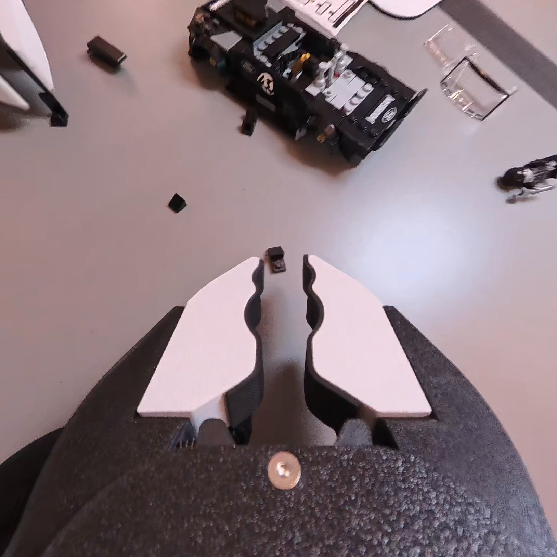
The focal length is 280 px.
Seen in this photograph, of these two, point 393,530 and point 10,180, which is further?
point 10,180

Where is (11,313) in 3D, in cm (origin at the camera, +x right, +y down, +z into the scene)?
(-14.0, 1.8, 14.9)

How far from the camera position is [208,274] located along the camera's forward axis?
0.164 m

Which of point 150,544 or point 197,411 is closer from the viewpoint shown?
point 150,544

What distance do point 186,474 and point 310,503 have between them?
0.072ft

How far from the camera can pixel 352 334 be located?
83 millimetres

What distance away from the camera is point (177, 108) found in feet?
0.641

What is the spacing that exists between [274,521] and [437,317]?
0.529ft

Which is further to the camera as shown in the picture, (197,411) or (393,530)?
(197,411)

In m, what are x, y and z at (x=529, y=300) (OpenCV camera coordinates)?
(0.167, 0.015, 0.178)

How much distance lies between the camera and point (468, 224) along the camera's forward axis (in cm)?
19.1

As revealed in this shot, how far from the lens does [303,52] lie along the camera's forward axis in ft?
0.643

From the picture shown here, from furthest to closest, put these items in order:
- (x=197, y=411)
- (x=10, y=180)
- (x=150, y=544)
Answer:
(x=10, y=180), (x=197, y=411), (x=150, y=544)

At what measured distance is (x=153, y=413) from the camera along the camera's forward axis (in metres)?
0.064

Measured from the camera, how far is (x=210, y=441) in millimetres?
58

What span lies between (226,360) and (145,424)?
23mm

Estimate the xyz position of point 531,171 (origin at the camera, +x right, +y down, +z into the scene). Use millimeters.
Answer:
(182, -77, 192)

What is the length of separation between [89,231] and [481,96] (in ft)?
1.017

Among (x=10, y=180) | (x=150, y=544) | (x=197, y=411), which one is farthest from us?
(x=10, y=180)

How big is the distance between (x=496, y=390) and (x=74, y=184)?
28.3cm

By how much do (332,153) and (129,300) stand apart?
6.48 inches

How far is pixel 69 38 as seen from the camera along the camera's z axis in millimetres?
203

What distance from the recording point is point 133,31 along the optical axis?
8.30 inches
